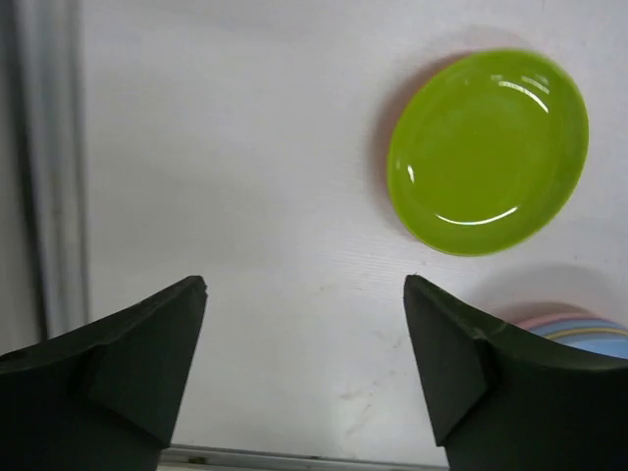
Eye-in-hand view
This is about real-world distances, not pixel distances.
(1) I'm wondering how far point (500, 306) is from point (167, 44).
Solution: 354 millimeters
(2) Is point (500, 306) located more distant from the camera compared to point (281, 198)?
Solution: yes
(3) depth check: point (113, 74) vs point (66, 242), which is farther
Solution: point (66, 242)
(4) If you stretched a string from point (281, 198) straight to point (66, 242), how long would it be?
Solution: 195 millimeters
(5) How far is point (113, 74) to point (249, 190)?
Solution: 126 millimeters
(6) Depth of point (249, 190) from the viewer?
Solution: 307 millimeters
